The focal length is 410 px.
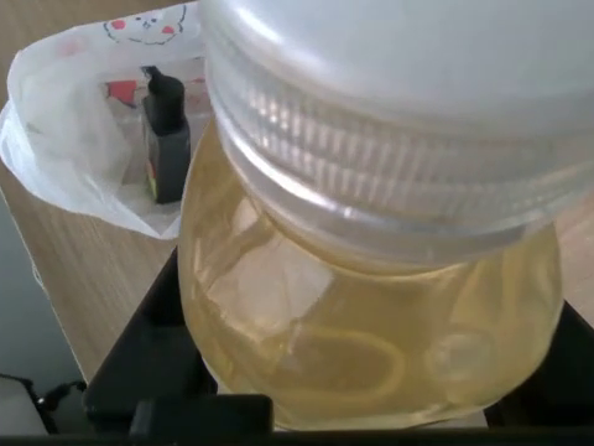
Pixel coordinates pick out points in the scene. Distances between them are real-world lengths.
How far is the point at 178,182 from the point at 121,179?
0.224 ft

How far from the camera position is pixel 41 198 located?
0.372 m

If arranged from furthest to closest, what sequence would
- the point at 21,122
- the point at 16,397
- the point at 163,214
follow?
the point at 16,397 → the point at 163,214 → the point at 21,122

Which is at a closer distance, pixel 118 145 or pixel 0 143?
pixel 0 143

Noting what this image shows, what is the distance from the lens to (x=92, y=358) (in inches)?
12.86

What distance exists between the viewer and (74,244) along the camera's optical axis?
37.8cm

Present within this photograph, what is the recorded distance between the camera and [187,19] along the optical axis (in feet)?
1.244

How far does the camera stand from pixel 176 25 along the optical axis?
0.373 metres

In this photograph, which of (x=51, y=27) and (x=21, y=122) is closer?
(x=21, y=122)

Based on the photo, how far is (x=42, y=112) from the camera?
352 millimetres

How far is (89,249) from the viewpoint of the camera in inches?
14.97

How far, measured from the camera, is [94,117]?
0.414 metres

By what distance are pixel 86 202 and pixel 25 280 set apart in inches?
34.28

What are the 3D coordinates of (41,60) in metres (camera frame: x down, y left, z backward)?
(-0.138, 0.216, -0.340)

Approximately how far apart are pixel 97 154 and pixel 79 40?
11.2cm

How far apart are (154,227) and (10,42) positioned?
0.357 m

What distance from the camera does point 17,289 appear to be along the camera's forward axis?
1010mm

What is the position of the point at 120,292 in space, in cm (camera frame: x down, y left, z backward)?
(6.3, 15.8, -36.5)

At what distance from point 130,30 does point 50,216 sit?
18.9 centimetres

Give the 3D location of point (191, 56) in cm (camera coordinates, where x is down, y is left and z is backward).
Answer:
(-17.0, 10.7, -41.2)

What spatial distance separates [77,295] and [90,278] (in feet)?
0.064

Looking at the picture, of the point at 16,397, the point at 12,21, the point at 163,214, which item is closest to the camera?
the point at 163,214

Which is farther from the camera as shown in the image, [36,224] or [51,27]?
[51,27]
